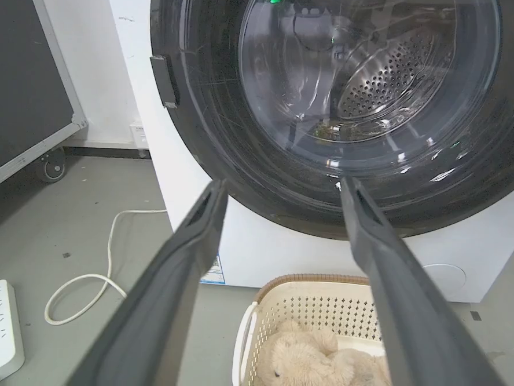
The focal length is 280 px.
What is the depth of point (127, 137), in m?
1.10
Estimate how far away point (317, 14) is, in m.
0.35
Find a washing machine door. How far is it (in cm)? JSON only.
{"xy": [381, 91], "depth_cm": 39.5}
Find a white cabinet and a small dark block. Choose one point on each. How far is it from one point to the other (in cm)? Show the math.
White cabinet: pixel (503, 247), depth ≈ 47.4 cm
Small dark block: pixel (165, 82), depth ≈ 33.0 cm
Difference in the image plane ≈ 56.1 cm
Depth difference = 47.4 − 33.0 = 14.4 cm
Distance = √(difference in the image plane² + depth difference²) = √(56.1² + 14.4²) = 57.9 cm
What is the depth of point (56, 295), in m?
0.62
